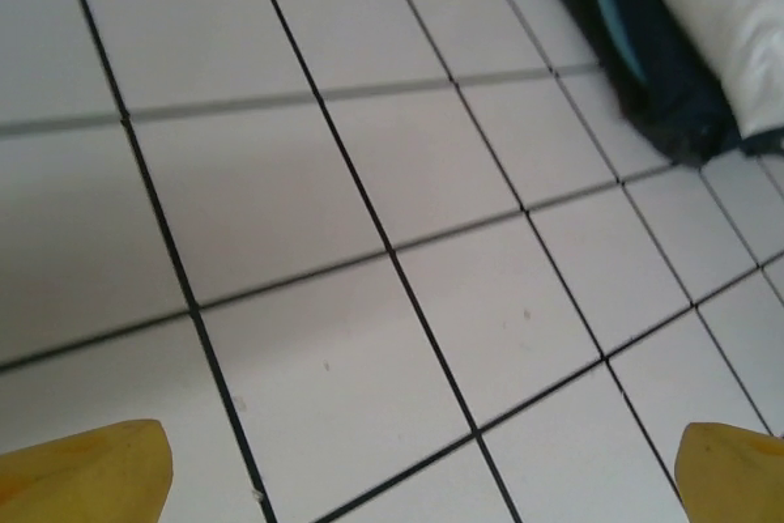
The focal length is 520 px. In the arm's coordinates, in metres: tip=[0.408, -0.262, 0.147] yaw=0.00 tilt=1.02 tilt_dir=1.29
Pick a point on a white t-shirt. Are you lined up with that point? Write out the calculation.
White t-shirt: at (751, 15)
Spot straight below the gripper: (276, 496)
Gap right in the picture: about 0.249 m
Gap up in the picture: about 0.289 m
Picture right, in the arm's axes = (cos(yaw), sin(yaw)) = (cos(0.00), sin(0.00)) = (1.000, 0.000)
Picture up, in the arm's axes = (-sin(yaw), cos(yaw)) = (0.000, 1.000)
Move = gap right * picture right + gap up * picture up = 0.249 * (1.000, 0.000) + 0.289 * (0.000, 1.000) = (0.249, 0.289) m
Goal = tip + move = (0.408, -0.262) + (0.249, 0.289) = (0.657, 0.027) m
Length of the move = sqrt(0.249^2 + 0.289^2) = 0.381 m
Lined up (within 0.02 m)? 0.381 >= 0.02, so no
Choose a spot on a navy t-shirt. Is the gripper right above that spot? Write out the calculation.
Navy t-shirt: at (653, 73)
Spot straight below the gripper: (276, 496)
Gap right in the picture: about 0.225 m
Gap up in the picture: about 0.285 m
Picture right, in the arm's axes = (cos(yaw), sin(yaw)) = (cos(0.00), sin(0.00)) = (1.000, 0.000)
Picture up, in the arm's axes = (-sin(yaw), cos(yaw)) = (0.000, 1.000)
Move = gap right * picture right + gap up * picture up = 0.225 * (1.000, 0.000) + 0.285 * (0.000, 1.000) = (0.225, 0.285) m
Goal = tip + move = (0.408, -0.262) + (0.225, 0.285) = (0.633, 0.023) m
Length of the move = sqrt(0.225^2 + 0.285^2) = 0.363 m
Lined up (within 0.02 m)? 0.363 >= 0.02, so no
